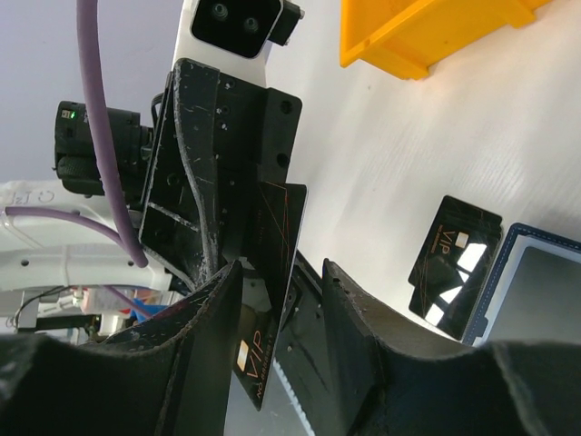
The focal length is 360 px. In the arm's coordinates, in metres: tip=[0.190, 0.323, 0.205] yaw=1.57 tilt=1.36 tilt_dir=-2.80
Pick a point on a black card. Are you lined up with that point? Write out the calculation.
Black card: at (460, 244)
Spot straight below the gripper: (281, 269)
Error right in the image ≈ -0.028 m, ignoring height (the point only appears right of the landing spot because of the viewpoint)
Error up in the image ≈ 0.041 m
Image right, in the arm's axes = (cos(yaw), sin(yaw)) = (cos(1.57), sin(1.57)) = (0.001, 1.000)
Image up, in the arm's axes = (-sin(yaw), cos(yaw)) = (-1.000, 0.001)
Move = error right × image right + error up × image up = -0.028 × (0.001, 1.000) + 0.041 × (-1.000, 0.001) = (-0.041, -0.028) m
Target = tip + move = (0.190, 0.323) + (-0.041, -0.028) = (0.149, 0.295) m
Length of the move = √((-0.041)² + (-0.028)²) = 0.050 m
Lined up (within 0.02 m)? 0.050 ≥ 0.02, so no
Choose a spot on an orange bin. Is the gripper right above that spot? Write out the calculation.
Orange bin: at (402, 36)
Spot straight below the gripper: (281, 269)
Error right in the image ≈ -0.013 m, ignoring height (the point only appears right of the landing spot because of the viewpoint)
Error up in the image ≈ 0.200 m
Image right, in the arm's axes = (cos(yaw), sin(yaw)) = (cos(1.57), sin(1.57)) = (0.001, 1.000)
Image up, in the arm's axes = (-sin(yaw), cos(yaw)) = (-1.000, 0.001)
Move = error right × image right + error up × image up = -0.013 × (0.001, 1.000) + 0.200 × (-1.000, 0.001) = (-0.200, -0.013) m
Target = tip + move = (0.190, 0.323) + (-0.200, -0.013) = (-0.010, 0.310) m
Length of the move = √((-0.200)² + (-0.013)²) = 0.200 m
Lined up (within 0.02 m)? 0.200 ≥ 0.02, so no
